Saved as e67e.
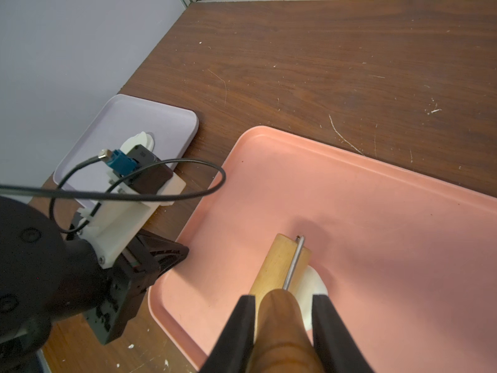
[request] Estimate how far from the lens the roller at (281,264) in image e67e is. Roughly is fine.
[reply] 19 cm
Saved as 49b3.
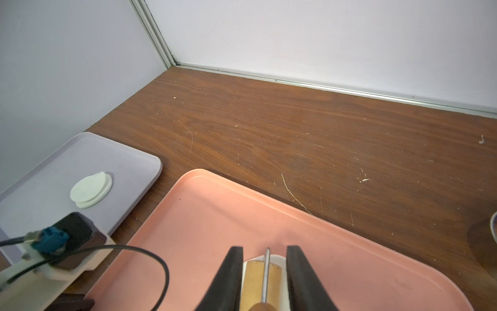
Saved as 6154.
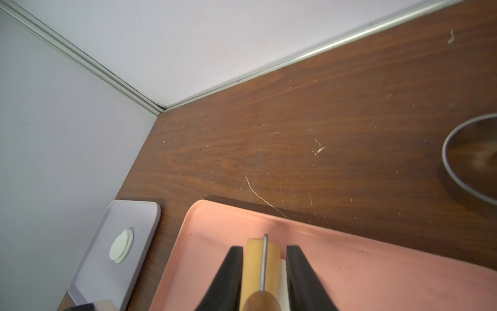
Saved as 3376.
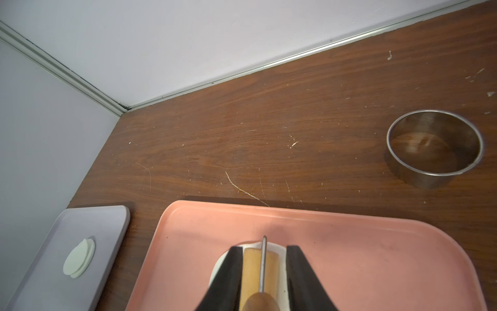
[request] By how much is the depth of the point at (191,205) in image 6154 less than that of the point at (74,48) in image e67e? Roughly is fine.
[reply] 17 cm
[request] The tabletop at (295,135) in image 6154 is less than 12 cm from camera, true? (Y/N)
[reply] N
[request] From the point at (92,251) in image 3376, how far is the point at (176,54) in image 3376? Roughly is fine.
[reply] 45 cm
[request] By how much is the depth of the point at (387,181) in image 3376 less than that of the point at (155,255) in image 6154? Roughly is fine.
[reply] 14 cm
